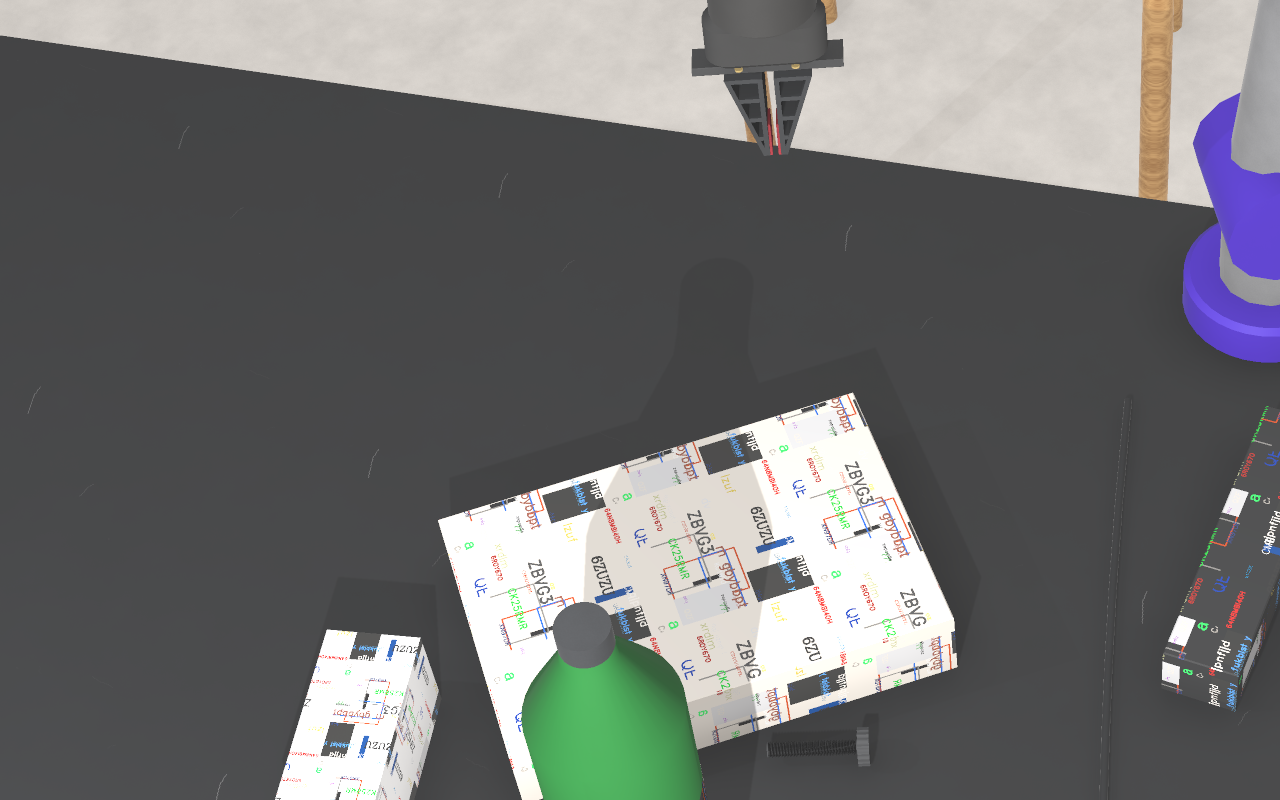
Prompt: Which is the far one, the spot at (x=539, y=620) or the spot at (x=829, y=71)? Answer in JSON.
Response: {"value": "spot at (x=829, y=71)"}

Prompt: camera to the box at pixel (x=715, y=575) distance pls
Report lengths in centimeters. Answer in JSON.
Response: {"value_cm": 168}

Prompt: distance the spot at (x=698, y=689) and the box at pixel (x=715, y=575)
Report lengths in centimeters. Answer in JSON.
Response: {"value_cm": 8}

Prompt: Please tell me the depth of the spot at (x=1202, y=224) as seen from the camera. Report lengths in centimeters. Answer in JSON.
Response: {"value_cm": 188}

Prompt: So how far away from us is the spot at (x=722, y=679) in this picture? Report lengths in centimeters. Answer in JSON.
Response: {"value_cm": 163}

Prompt: How far from the spot at (x=829, y=71) is the spot at (x=539, y=620)? Report lengths in centimeters. Answer in JSON.
Response: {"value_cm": 141}

Prompt: What distance separates the spot at (x=327, y=658) from the camera? Report lengths in centimeters. Answer in JSON.
Response: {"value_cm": 166}

Prompt: For this image, determine the depth of the spot at (x=698, y=689). Report lengths in centimeters. Answer in JSON.
Response: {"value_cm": 163}

